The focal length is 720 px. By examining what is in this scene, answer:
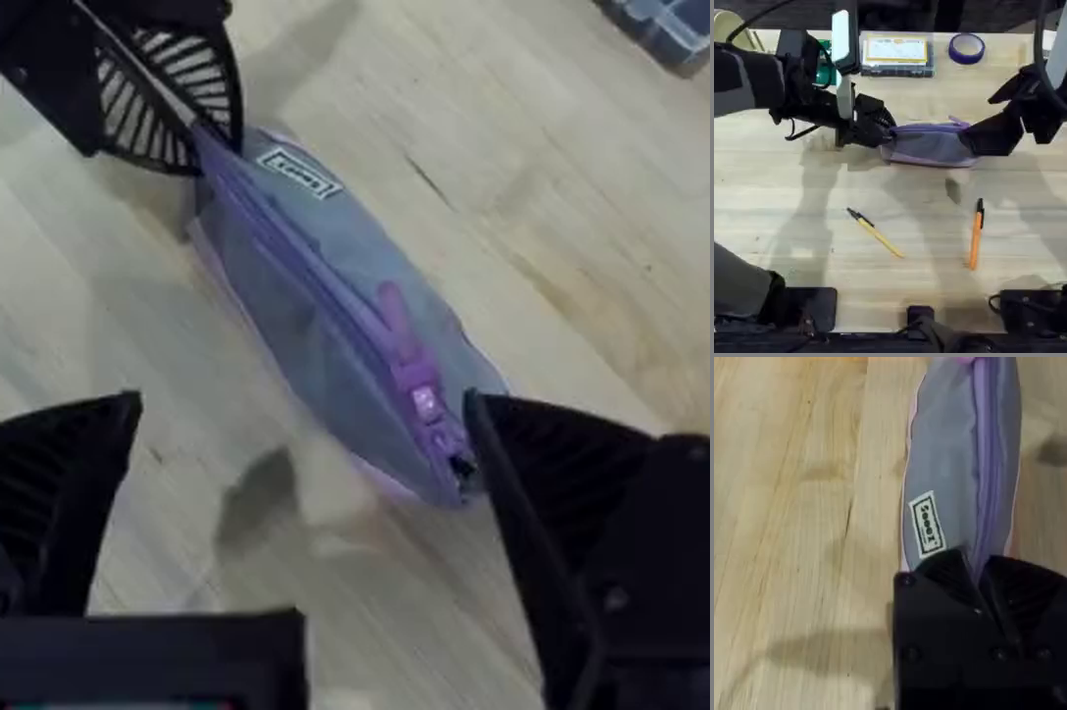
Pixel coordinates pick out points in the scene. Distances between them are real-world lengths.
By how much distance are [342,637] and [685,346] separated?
23.0 cm

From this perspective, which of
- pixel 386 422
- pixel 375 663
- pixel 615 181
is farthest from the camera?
pixel 615 181

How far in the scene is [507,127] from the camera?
0.40 meters

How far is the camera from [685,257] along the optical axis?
391 millimetres

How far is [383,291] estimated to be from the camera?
0.29 meters

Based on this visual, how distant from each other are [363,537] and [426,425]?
0.378ft

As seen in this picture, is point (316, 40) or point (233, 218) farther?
point (316, 40)

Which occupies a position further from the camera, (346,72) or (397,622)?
(346,72)

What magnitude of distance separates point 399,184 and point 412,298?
4.79 inches

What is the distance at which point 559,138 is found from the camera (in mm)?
402

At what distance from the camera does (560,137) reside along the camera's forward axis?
402mm

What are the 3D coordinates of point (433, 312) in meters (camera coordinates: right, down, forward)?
(0.032, -0.018, 0.303)

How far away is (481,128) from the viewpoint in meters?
0.40

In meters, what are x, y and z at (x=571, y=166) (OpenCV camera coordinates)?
(0.116, -0.102, 0.400)

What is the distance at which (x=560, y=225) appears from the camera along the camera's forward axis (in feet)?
1.30

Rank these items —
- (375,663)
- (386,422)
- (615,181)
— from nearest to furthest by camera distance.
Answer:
(386,422) → (375,663) → (615,181)

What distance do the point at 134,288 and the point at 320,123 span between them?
0.14 m

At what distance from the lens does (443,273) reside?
1.291ft

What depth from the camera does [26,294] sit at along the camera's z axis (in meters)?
0.40

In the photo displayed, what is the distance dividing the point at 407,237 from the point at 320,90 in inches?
3.98

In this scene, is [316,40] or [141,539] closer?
[141,539]

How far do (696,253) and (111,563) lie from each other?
0.35 metres

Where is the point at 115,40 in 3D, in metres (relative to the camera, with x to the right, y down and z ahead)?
(-0.100, -0.131, 0.291)
